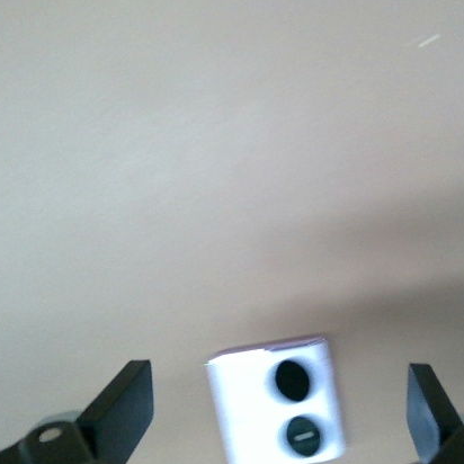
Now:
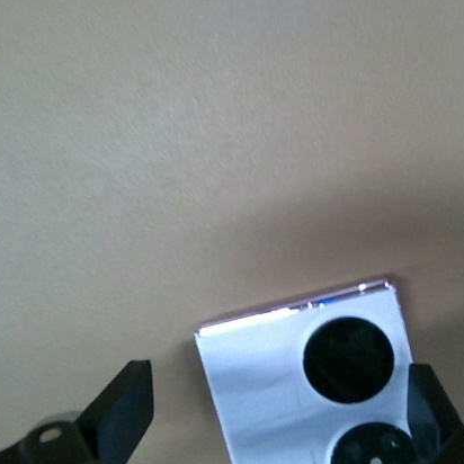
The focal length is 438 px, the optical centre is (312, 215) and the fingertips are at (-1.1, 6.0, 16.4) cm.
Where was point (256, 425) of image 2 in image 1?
[241, 418]
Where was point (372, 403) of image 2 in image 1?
[301, 404]
